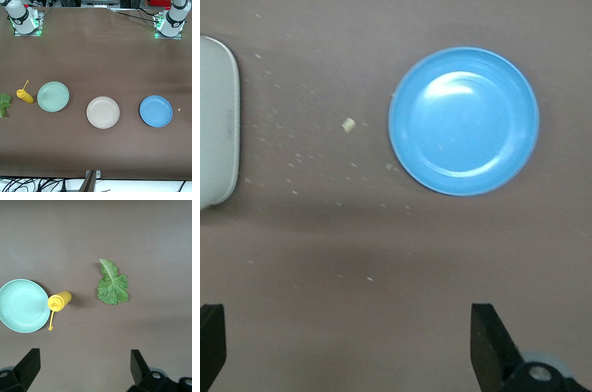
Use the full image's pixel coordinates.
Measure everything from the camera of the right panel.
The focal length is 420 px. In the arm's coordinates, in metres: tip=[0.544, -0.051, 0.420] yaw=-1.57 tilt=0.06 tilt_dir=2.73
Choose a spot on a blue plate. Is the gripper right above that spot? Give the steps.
Blue plate: at (464, 120)
Spot straight below the gripper: (375, 156)
Error right in the picture ≈ 0.123 m
Error up in the picture ≈ 0.048 m
Picture right, in the arm's axes = (cos(yaw), sin(yaw)) = (cos(-1.57), sin(-1.57)) = (0.001, -1.000)
Picture up, in the arm's axes = (-sin(yaw), cos(yaw)) = (1.000, 0.001)
Move = error right × picture right + error up × picture up = 0.123 × (0.001, -1.000) + 0.048 × (1.000, 0.001) = (0.048, -0.123) m
Target = tip + move = (0.544, -0.051) + (0.048, -0.123) = (0.592, -0.174) m
Length of the move = √(0.048² + (-0.123)²) = 0.132 m
Lined up (within 0.02 m)? 0.132 ≥ 0.02, so no
